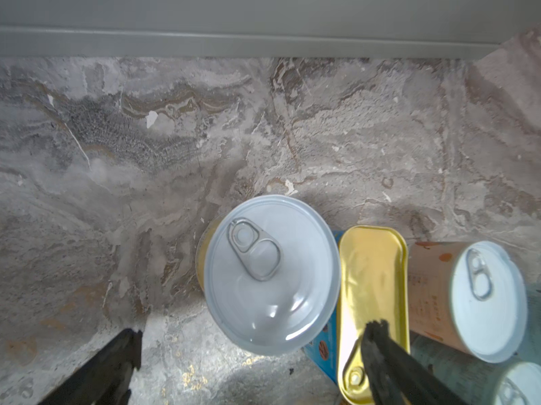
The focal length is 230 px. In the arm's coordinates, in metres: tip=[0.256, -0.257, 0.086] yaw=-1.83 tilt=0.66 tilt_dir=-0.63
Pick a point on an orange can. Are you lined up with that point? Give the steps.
Orange can: at (484, 298)
Where the gripper would land, going straight down: (237, 327)
Error right in the picture: about 0.173 m
Error up in the picture: about 0.001 m
Picture right, in the arm's axes = (cos(yaw), sin(yaw)) = (cos(-1.83), sin(-1.83)) = (-0.256, -0.967)
Picture up, in the arm's axes = (-sin(yaw), cos(yaw)) = (0.967, -0.256)
Move = error right * picture right + error up * picture up = 0.173 * (-0.256, -0.967) + 0.001 * (0.967, -0.256) = (-0.043, -0.168) m
New position = tip + move = (0.256, -0.257) + (-0.043, -0.168) = (0.213, -0.425) m
Distance to move = sqrt((-0.043)^2 + (-0.168)^2) = 0.173 m
Lined up (within 0.02 m)? 0.173 >= 0.02, so no
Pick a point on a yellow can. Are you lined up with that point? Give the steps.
Yellow can: at (271, 274)
Where the gripper would land, going straight down: (237, 327)
Error right in the picture: about 0.017 m
Error up in the picture: about 0.023 m
Picture right, in the arm's axes = (cos(yaw), sin(yaw)) = (cos(-1.83), sin(-1.83)) = (-0.256, -0.967)
Picture up, in the arm's axes = (-sin(yaw), cos(yaw)) = (0.967, -0.256)
Move = error right * picture right + error up * picture up = 0.017 * (-0.256, -0.967) + 0.023 * (0.967, -0.256) = (0.018, -0.022) m
New position = tip + move = (0.256, -0.257) + (0.018, -0.022) = (0.274, -0.279) m
Distance to move = sqrt(0.018^2 + (-0.022)^2) = 0.028 m
Lined up (within 0.02 m)? 0.028 >= 0.02, so no
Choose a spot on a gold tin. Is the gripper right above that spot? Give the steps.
Gold tin: at (372, 277)
Where the gripper would land, going straight down: (237, 327)
Error right in the picture: about 0.093 m
Error up in the picture: about 0.016 m
Picture right, in the arm's axes = (cos(yaw), sin(yaw)) = (cos(-1.83), sin(-1.83)) = (-0.256, -0.967)
Picture up, in the arm's axes = (-sin(yaw), cos(yaw)) = (0.967, -0.256)
Move = error right * picture right + error up * picture up = 0.093 * (-0.256, -0.967) + 0.016 * (0.967, -0.256) = (-0.008, -0.094) m
New position = tip + move = (0.256, -0.257) + (-0.008, -0.094) = (0.248, -0.351) m
Distance to move = sqrt((-0.008)^2 + (-0.094)^2) = 0.094 m
Lined up (within 0.02 m)? 0.094 >= 0.02, so no
